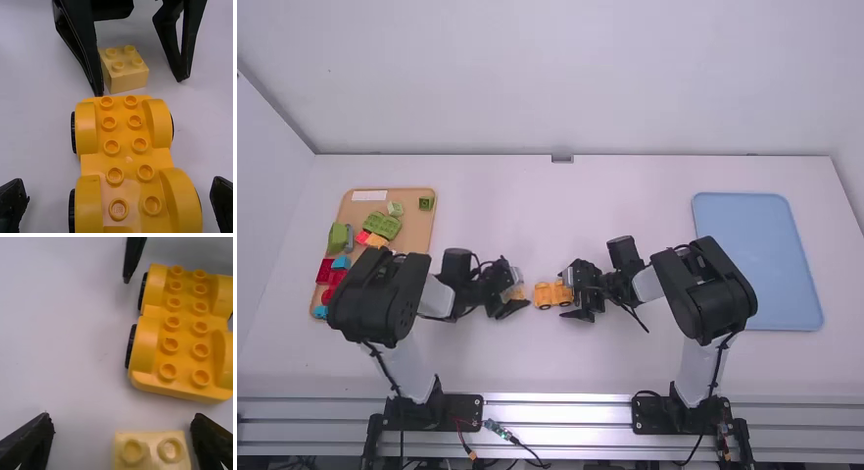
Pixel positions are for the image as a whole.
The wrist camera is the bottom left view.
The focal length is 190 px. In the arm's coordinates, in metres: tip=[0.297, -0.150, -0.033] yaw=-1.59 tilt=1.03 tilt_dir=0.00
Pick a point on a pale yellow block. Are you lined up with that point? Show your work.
Pale yellow block: at (153, 450)
Going straight down, the gripper lands at: (120, 427)
Offset right in the image ≈ 0.014 m
Offset up in the image ≈ -0.014 m
Image right, in the arm's axes = (cos(yaw), sin(yaw)) = (cos(-1.59), sin(-1.59)) = (-0.019, -1.000)
Image up, in the arm's axes = (-sin(yaw), cos(yaw)) = (1.000, -0.019)
Move = offset right × image right + offset up × image up = 0.014 × (-0.019, -1.000) + (-0.014) × (1.000, -0.019) = (-0.014, -0.014) m
New position = tip + move = (0.297, -0.150) + (-0.014, -0.014) = (0.283, -0.164) m
Distance to move = √((-0.014)² + (-0.014)²) = 0.01980 m
Lined up (within 0.02 m)? 0.01980 < 0.02, so yes
